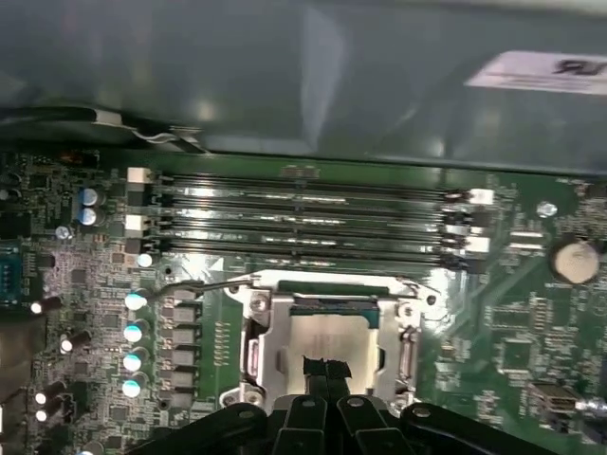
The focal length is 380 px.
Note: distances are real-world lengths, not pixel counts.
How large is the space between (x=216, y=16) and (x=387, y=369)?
0.16 meters

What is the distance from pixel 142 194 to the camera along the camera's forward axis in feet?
0.53

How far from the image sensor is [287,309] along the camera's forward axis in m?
0.18

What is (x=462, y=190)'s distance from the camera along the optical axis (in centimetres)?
17.5

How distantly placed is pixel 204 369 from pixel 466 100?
0.16 meters

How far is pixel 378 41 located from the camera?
6.4 cm

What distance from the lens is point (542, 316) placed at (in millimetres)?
185

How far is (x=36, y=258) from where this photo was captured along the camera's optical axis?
0.594 ft

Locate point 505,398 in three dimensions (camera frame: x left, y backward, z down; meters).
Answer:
(-0.103, -0.188, 0.084)

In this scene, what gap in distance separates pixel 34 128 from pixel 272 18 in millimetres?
139

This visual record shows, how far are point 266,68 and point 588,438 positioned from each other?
0.23 meters

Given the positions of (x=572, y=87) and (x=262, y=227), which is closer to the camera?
(x=572, y=87)

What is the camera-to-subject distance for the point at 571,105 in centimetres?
8.5

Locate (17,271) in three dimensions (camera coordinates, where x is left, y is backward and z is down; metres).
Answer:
(0.137, -0.179, 0.019)

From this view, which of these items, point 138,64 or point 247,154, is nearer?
point 138,64

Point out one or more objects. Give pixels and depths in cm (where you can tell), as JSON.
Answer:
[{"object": "thin wire lever", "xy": [204, 284]}, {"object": "cpu", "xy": [333, 335], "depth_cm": 17.6}]

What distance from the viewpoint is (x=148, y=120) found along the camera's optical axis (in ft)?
0.47
